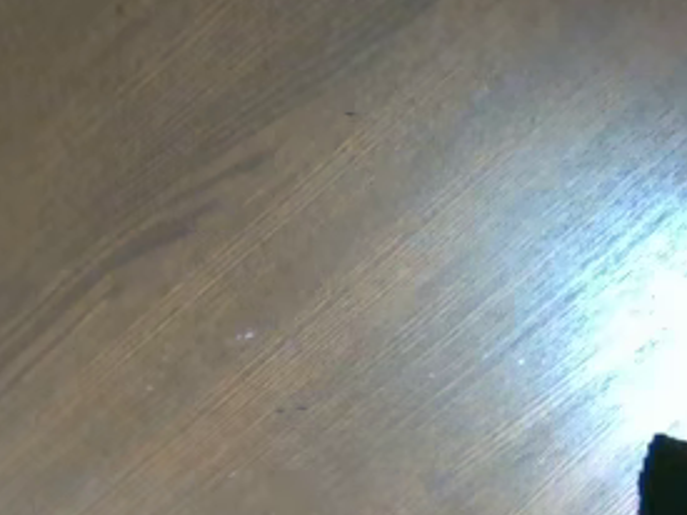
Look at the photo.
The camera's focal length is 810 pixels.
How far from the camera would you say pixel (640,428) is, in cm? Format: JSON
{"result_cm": 45.0}

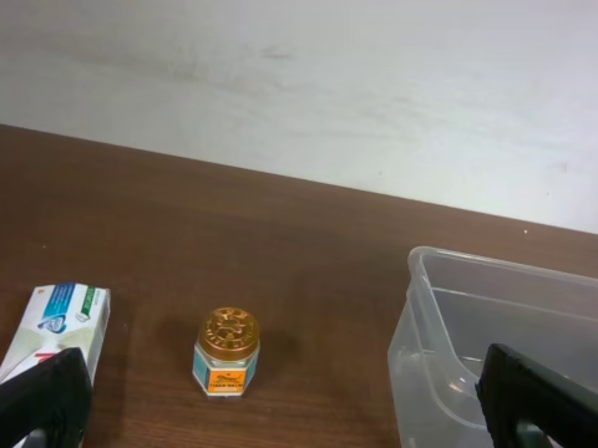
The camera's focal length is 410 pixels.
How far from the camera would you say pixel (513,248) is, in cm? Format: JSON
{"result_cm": 56.1}

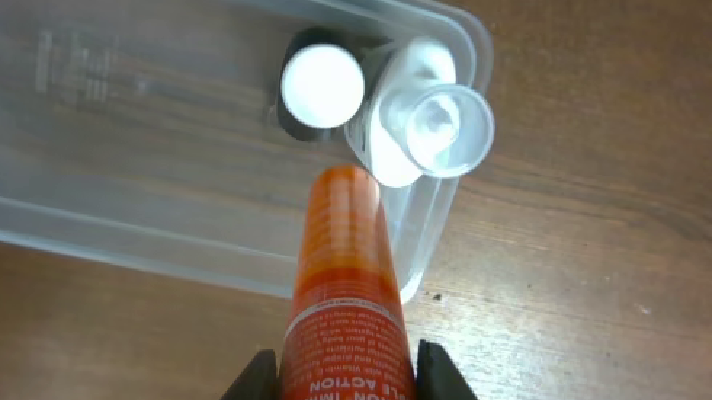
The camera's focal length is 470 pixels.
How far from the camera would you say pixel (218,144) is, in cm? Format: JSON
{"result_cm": 28.7}

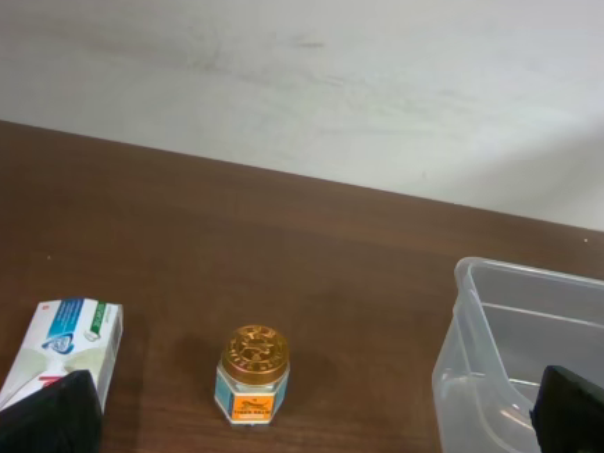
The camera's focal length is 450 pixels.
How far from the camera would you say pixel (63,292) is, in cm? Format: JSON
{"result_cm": 35.5}

